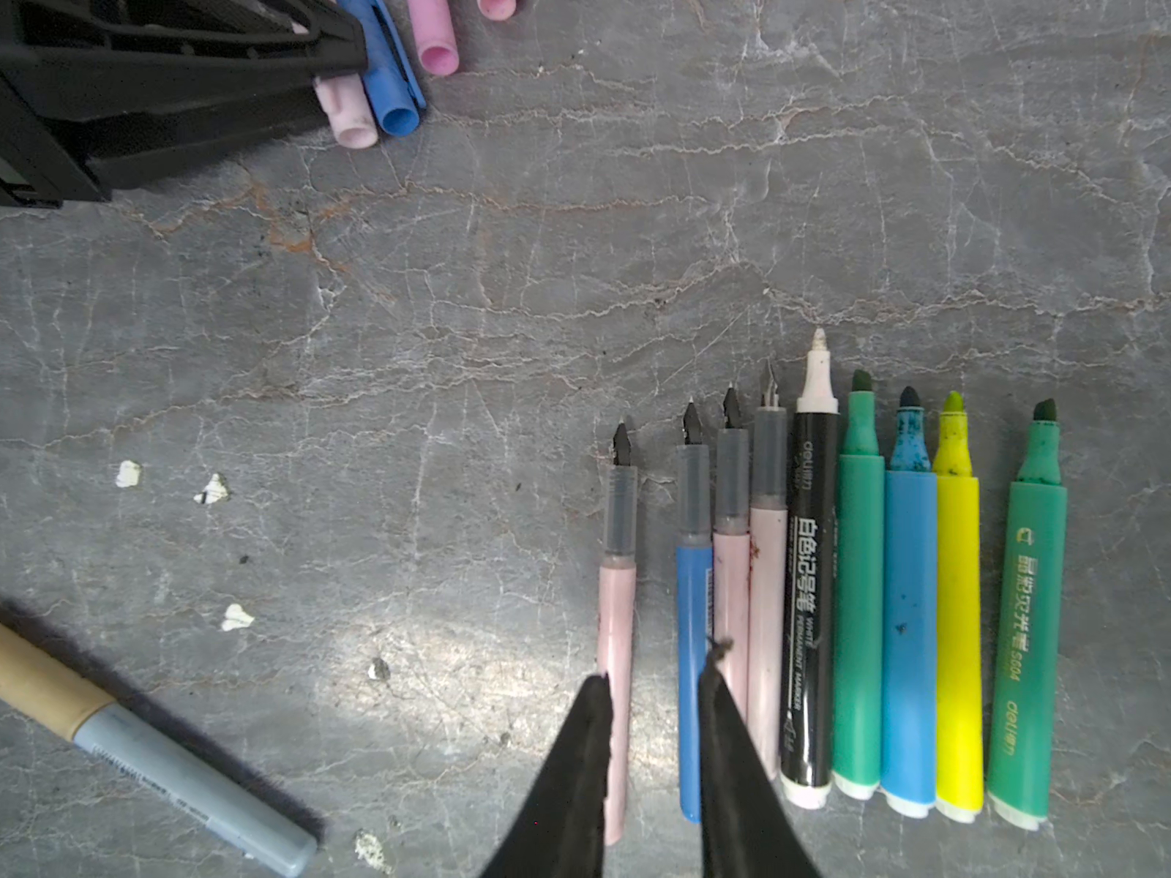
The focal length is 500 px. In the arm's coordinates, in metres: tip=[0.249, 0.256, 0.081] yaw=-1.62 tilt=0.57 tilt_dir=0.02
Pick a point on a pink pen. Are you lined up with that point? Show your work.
Pink pen: pixel (620, 522)
Spot straight below the gripper: (654, 606)
Error right in the image ≈ -0.011 m
Error up in the image ≈ 0.026 m
Image right, in the arm's axes = (cos(yaw), sin(yaw)) = (cos(-1.62), sin(-1.62)) = (-0.049, -0.999)
Image up, in the arm's axes = (-sin(yaw), cos(yaw)) = (0.999, -0.049)
Move = error right × image right + error up × image up = -0.011 × (-0.049, -0.999) + 0.026 × (0.999, -0.049) = (0.027, 0.010) m
New position = tip + move = (0.249, 0.256) + (0.027, 0.010) = (0.276, 0.266) m
Distance to move = √(0.027² + 0.010²) = 0.029 m
Lined up (within 0.02 m)? 0.029 ≥ 0.02, so no
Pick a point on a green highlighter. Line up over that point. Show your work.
Green highlighter: pixel (1030, 614)
Spot straight below the gripper: (654, 606)
Error right in the image ≈ 0.116 m
Error up in the image ≈ 0.000 m
Image right, in the arm's axes = (cos(yaw), sin(yaw)) = (cos(-1.62), sin(-1.62)) = (-0.049, -0.999)
Image up, in the arm's axes = (-sin(yaw), cos(yaw)) = (0.999, -0.049)
Move = error right × image right + error up × image up = 0.116 × (-0.049, -0.999) + 0.000 × (0.999, -0.049) = (-0.006, -0.116) m
New position = tip + move = (0.249, 0.256) + (-0.006, -0.116) = (0.243, 0.140) m
Distance to move = √((-0.006)² + (-0.116)²) = 0.116 m
Lined up to begin with (within 0.02 m)? 0.116 ≥ 0.02, so no
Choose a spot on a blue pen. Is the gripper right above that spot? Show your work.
Blue pen: pixel (907, 587)
Spot straight below the gripper: (654, 606)
Error right in the image ≈ 0.079 m
Error up in the image ≈ 0.008 m
Image right, in the arm's axes = (cos(yaw), sin(yaw)) = (cos(-1.62), sin(-1.62)) = (-0.049, -0.999)
Image up, in the arm's axes = (-sin(yaw), cos(yaw)) = (0.999, -0.049)
Move = error right × image right + error up × image up = 0.079 × (-0.049, -0.999) + 0.008 × (0.999, -0.049) = (0.004, -0.079) m
New position = tip + move = (0.249, 0.256) + (0.004, -0.079) = (0.253, 0.177) m
Distance to move = √(0.004² + (-0.079)²) = 0.079 m
Lined up (within 0.02 m)? 0.079 ≥ 0.02, so no
